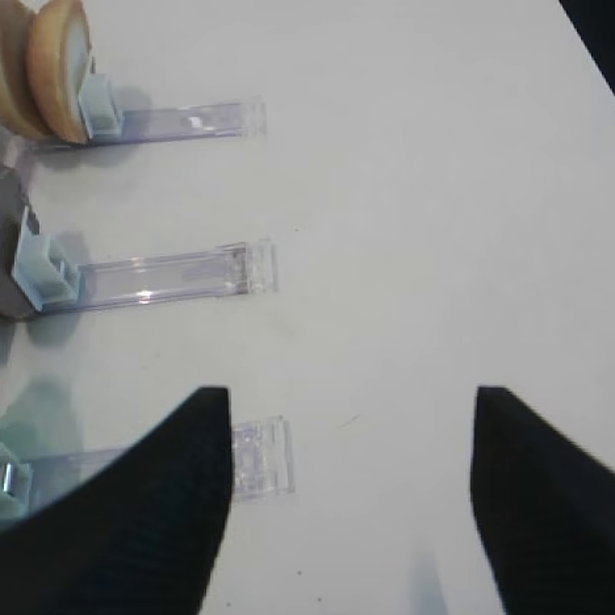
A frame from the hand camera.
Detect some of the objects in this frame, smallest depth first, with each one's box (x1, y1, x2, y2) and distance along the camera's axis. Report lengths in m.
clear plastic rail: [25, 417, 296, 514], 0.336 m
clear plastic rail: [42, 239, 276, 314], 0.407 m
toy burger bun: [26, 0, 91, 143], 0.408 m
clear plastic rail: [32, 99, 267, 151], 0.495 m

